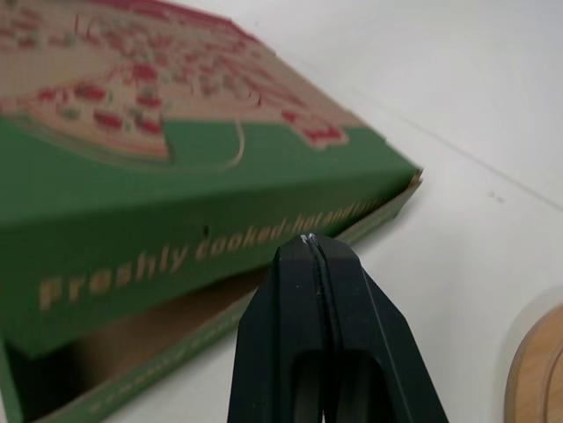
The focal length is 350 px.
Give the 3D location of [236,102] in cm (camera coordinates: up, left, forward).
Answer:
(5.1, 2.1, 16.2)

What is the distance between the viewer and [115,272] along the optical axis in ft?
0.306

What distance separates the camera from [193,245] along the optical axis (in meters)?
0.108

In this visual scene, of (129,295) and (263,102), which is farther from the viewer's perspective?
(263,102)

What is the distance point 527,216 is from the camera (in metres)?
0.225

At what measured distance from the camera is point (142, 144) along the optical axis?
105 mm

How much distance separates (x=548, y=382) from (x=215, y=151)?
18.0 centimetres

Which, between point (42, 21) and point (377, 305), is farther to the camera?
point (42, 21)

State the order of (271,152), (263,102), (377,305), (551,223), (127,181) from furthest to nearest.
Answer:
(551,223) > (263,102) > (271,152) > (127,181) > (377,305)

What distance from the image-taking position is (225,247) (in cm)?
12.1

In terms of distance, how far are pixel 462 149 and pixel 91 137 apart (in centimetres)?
25.2

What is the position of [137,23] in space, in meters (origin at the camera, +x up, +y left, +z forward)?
(0.107, 0.082, 0.195)

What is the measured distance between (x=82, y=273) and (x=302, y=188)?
0.077 m

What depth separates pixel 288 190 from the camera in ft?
0.415

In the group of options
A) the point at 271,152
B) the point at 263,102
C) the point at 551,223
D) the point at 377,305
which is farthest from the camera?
the point at 551,223

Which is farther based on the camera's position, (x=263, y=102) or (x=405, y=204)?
(x=405, y=204)

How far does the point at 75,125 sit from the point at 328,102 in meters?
0.155

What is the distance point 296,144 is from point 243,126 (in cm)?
2.5

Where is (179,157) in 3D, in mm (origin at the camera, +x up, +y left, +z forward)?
(17, 32, 106)

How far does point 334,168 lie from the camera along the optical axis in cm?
14.9

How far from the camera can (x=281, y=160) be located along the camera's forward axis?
0.135 m

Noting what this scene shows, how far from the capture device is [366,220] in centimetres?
17.9

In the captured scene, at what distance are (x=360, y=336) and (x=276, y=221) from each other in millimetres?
77
